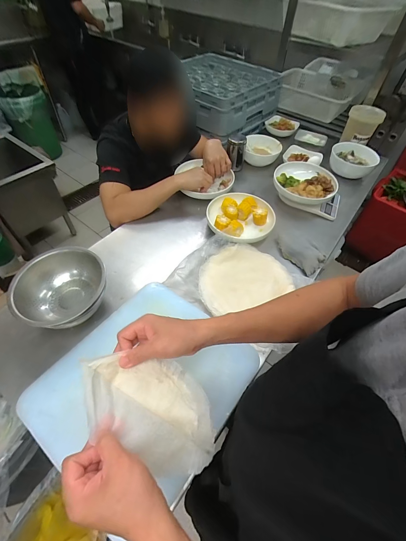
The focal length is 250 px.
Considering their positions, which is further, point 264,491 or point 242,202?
point 242,202

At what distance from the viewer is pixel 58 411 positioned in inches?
19.02

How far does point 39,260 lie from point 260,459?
1.874ft

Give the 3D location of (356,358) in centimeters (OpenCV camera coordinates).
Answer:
(13.9, 7.9, 22.9)

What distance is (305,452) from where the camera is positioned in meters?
0.217

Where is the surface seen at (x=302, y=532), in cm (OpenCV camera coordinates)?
(7.8, 20.5, 19.8)

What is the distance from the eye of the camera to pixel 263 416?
285 mm

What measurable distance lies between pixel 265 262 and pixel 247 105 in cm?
81.8

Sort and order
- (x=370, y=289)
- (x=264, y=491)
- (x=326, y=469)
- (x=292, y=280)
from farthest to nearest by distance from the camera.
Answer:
(x=292, y=280), (x=370, y=289), (x=264, y=491), (x=326, y=469)

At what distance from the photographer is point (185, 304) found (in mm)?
645

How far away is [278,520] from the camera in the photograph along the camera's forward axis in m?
0.225

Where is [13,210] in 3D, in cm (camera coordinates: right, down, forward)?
(-115.0, -36.4, 153.4)

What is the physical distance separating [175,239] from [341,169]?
744 mm

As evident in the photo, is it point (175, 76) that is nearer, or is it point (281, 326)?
point (281, 326)

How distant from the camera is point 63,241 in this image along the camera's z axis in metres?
1.908

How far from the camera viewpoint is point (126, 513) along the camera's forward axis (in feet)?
0.813

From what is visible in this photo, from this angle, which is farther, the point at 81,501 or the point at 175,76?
the point at 175,76

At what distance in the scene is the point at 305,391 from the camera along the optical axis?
25.4 cm

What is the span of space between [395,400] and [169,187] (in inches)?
31.62

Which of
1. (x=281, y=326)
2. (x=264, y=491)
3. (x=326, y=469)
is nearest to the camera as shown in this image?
(x=326, y=469)

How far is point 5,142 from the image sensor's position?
5.544ft

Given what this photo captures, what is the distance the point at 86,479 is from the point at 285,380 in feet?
0.796

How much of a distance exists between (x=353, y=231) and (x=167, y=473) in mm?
1783
